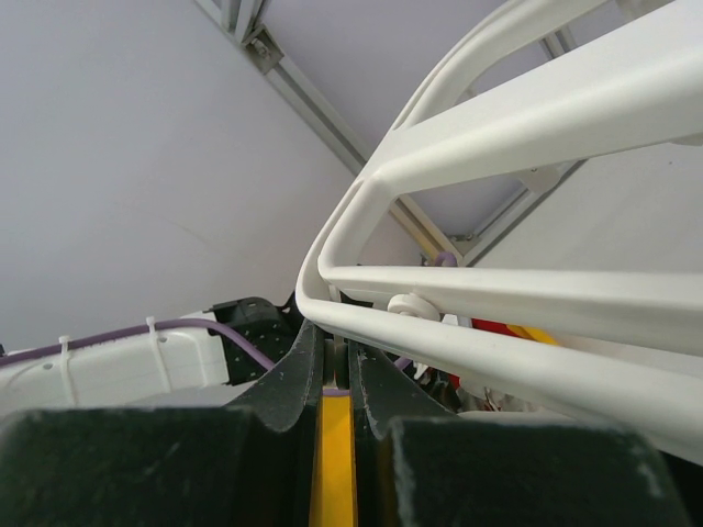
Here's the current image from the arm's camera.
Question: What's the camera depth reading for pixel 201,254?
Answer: Approximately 0.630 m.

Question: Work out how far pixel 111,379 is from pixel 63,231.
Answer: Just about 0.317 m.

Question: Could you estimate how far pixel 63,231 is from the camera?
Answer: Estimated at 0.566 m.

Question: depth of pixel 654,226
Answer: 0.508 m, roughly.

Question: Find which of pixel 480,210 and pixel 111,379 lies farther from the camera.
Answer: Pixel 480,210 is further away.

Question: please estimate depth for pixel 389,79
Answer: I'd say 0.597 m.

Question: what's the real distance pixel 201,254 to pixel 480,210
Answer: Straight line: 0.454 m.

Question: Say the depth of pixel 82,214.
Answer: Its depth is about 0.566 m.

